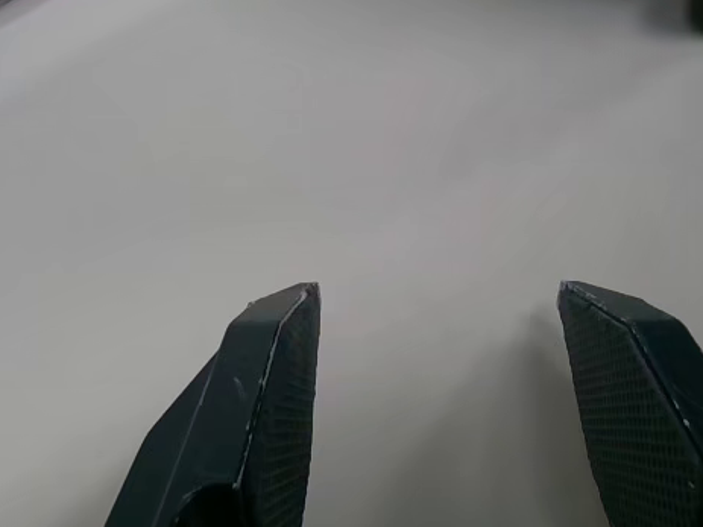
1. At what distance from the camera does the point at (301, 398) appear?
The estimated depth of the point at (301, 398) from the camera is 3.5 inches.
2. How long would a straight line from the point at (441, 384) to the point at (307, 312) be?
Going straight from the point at (441, 384) to the point at (307, 312) covers 1.1 inches.
3. For the log: distance between the point at (233, 462) and the point at (170, 457)?
The distance separating the point at (233, 462) and the point at (170, 457) is roughly 0.3 inches.
4. Camera distance of the point at (307, 312)?
The depth of the point at (307, 312) is 3.9 inches.
5. depth from camera for the point at (641, 331)
The point at (641, 331) sits 2.9 inches from the camera.
